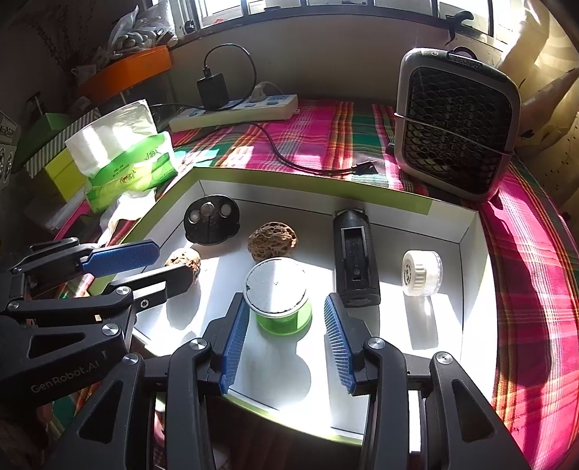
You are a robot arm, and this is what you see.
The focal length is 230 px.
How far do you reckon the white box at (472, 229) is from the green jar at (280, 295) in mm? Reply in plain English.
Somewhere around 137 millimetres.
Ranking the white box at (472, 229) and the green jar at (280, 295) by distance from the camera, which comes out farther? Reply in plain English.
It's the white box.
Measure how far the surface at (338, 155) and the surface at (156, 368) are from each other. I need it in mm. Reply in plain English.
About 251 millimetres, straight-line.
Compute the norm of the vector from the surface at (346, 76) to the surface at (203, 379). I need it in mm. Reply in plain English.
They're about 532 millimetres apart.
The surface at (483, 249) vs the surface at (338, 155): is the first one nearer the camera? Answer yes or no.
Yes
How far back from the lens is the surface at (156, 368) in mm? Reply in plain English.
The surface at (156, 368) sits about 61 millimetres away.
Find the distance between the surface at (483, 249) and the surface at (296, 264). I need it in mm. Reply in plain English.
roughly 116 millimetres
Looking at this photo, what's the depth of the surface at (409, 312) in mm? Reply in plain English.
The surface at (409, 312) sits about 122 millimetres away.
